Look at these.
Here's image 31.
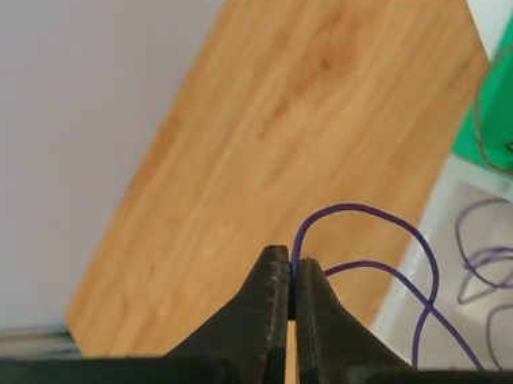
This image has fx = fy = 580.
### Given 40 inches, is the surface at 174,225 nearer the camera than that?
Yes

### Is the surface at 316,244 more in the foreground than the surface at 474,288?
No

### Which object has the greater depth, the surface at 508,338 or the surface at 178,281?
The surface at 178,281

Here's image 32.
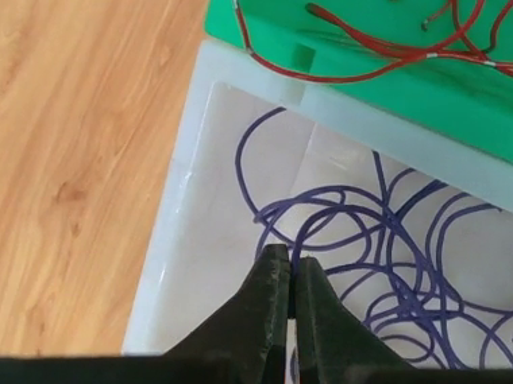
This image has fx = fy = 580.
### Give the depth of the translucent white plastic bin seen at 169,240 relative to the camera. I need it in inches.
7.6 inches

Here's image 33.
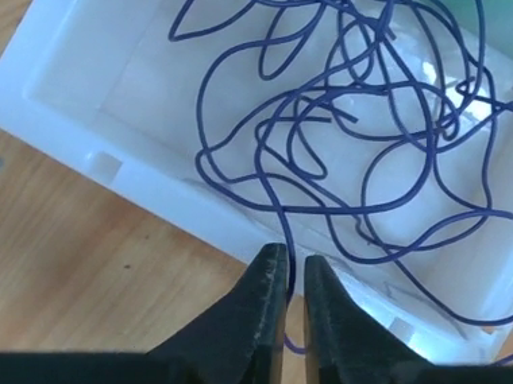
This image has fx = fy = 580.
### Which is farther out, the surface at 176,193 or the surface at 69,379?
The surface at 176,193

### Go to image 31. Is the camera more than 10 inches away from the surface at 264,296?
No

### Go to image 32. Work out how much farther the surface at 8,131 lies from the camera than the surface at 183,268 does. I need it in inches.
6.0 inches

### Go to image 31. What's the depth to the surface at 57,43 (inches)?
19.9 inches

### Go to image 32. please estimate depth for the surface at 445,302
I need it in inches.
8.7 inches

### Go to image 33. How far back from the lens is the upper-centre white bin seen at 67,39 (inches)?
5.8 inches

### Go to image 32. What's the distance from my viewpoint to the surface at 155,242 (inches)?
7.8 inches

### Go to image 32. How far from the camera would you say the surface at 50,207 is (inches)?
13.5 inches

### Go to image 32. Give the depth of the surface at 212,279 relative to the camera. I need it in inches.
8.3 inches

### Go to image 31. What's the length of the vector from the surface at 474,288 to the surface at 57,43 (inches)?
15.3 inches

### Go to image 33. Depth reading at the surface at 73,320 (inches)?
9.1 inches

